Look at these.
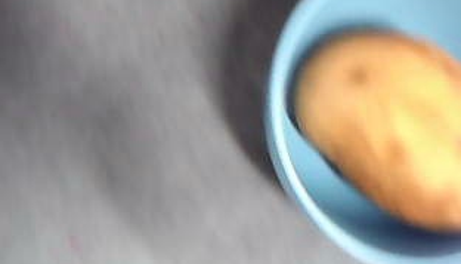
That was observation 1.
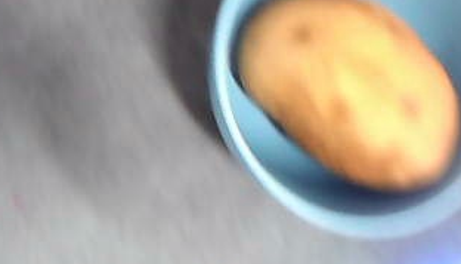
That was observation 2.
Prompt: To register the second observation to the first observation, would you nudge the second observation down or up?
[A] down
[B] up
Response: A

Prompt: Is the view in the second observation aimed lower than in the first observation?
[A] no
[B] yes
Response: B

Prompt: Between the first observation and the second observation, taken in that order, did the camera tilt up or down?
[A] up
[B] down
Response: B

